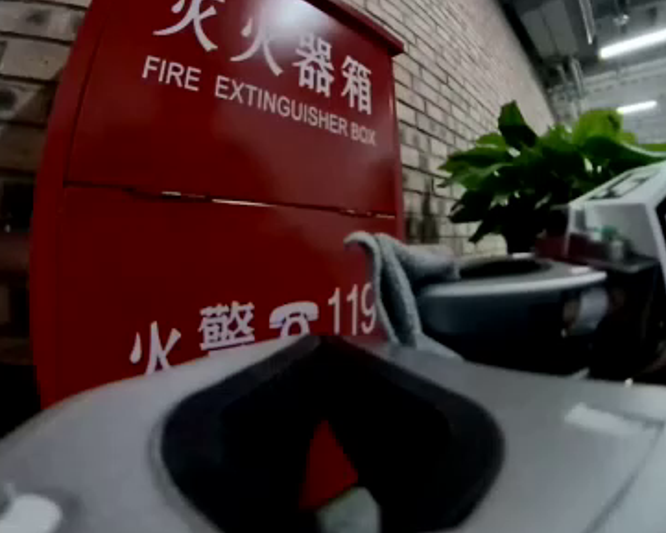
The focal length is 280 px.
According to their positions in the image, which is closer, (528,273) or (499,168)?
(528,273)

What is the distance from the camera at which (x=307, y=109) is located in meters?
0.219

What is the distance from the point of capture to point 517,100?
5.362ft

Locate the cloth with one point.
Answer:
[393, 292]

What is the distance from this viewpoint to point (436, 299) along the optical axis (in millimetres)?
127

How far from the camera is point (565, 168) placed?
39.4 cm

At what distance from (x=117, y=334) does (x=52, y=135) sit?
12.6cm

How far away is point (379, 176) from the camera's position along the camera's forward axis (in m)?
0.292

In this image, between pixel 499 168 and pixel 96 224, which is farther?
pixel 499 168

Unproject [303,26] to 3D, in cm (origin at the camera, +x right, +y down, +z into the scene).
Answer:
(-2.5, -22.9, 20.4)

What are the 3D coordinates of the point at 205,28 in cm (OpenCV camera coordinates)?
(-9.6, -17.5, 14.7)

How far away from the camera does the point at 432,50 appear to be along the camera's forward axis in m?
0.766

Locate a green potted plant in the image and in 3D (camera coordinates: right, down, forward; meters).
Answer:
(547, 172), at (0.376, -0.143, 0.406)

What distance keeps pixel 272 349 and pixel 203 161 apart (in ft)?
0.448

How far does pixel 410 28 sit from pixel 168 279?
98.1 cm

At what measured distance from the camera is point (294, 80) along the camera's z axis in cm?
20.6

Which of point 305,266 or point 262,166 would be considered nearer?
point 262,166

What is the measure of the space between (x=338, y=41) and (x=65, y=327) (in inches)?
13.53

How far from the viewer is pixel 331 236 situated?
25.2 cm
